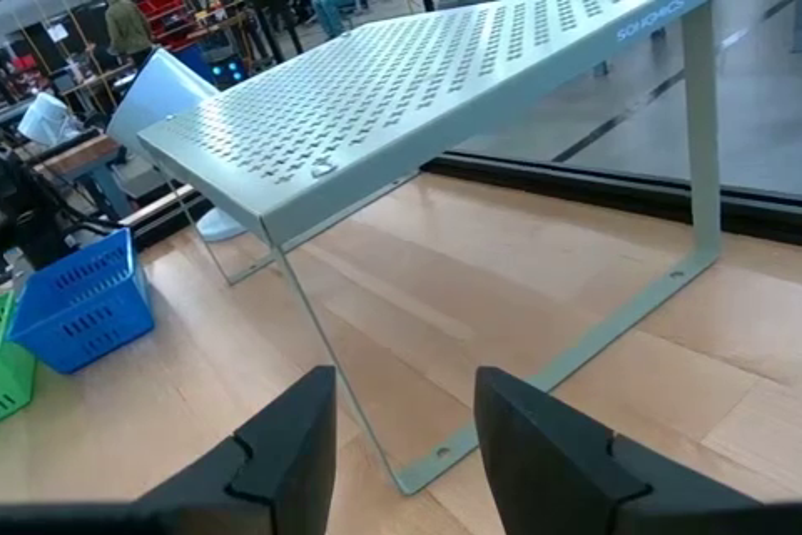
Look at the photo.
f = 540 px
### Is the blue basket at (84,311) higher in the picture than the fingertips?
Yes.

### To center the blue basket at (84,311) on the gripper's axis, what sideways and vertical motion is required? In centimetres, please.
Go 24.3 cm left and 11.4 cm down.

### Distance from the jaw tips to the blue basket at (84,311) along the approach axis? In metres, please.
Something like 0.322 m.

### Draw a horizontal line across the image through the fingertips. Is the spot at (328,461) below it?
Yes.

